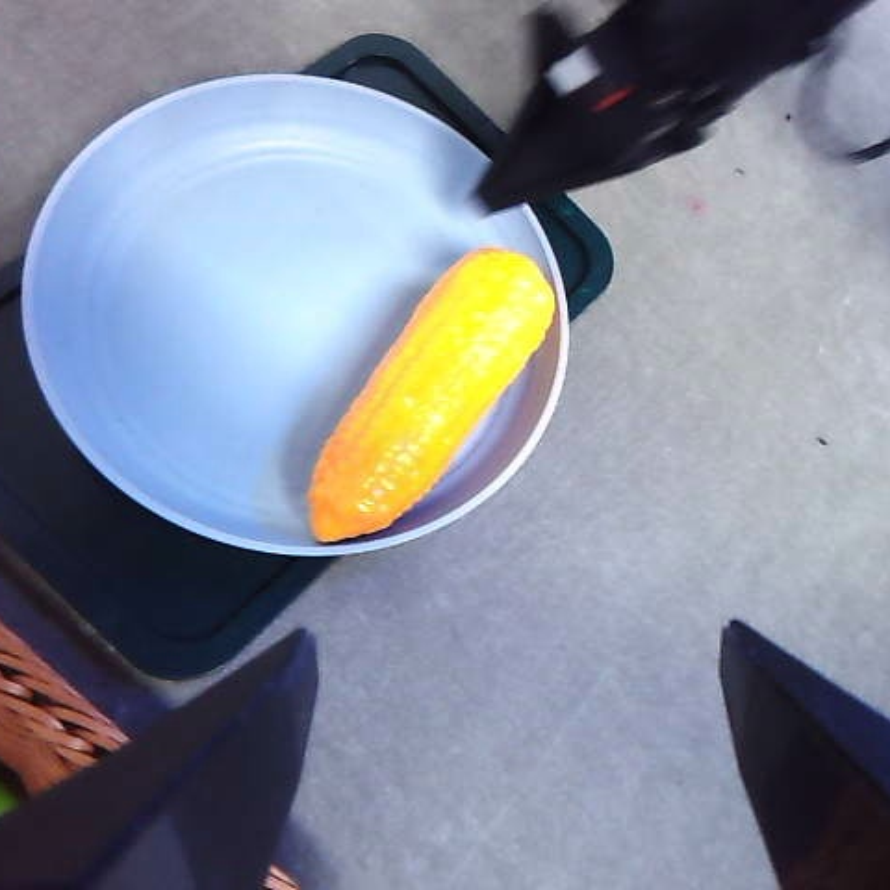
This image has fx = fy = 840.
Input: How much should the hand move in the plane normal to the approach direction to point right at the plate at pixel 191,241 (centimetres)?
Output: left: 13.6cm, up: 2.8cm
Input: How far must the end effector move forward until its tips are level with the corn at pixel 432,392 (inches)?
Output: 7.6in
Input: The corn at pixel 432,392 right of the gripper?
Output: no
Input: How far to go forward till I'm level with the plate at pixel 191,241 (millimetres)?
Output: 249mm
